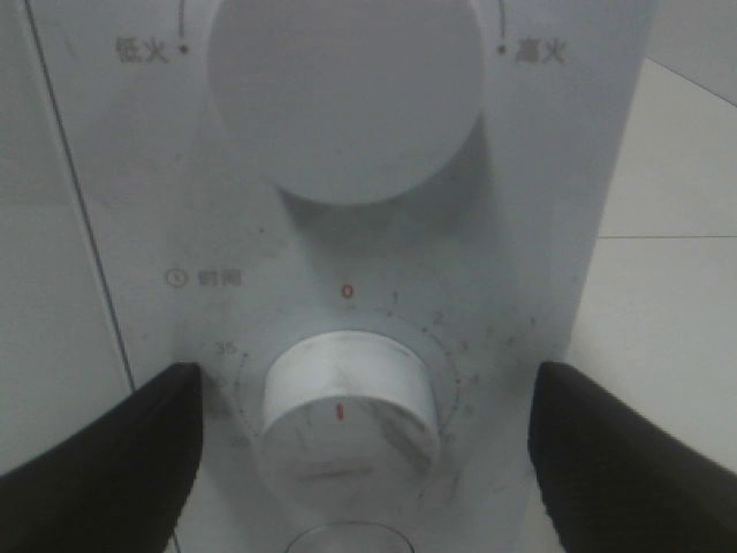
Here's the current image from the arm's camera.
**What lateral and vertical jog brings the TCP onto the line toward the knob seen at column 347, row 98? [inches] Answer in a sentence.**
Slide 0.1 inches to the left and 2.5 inches up.

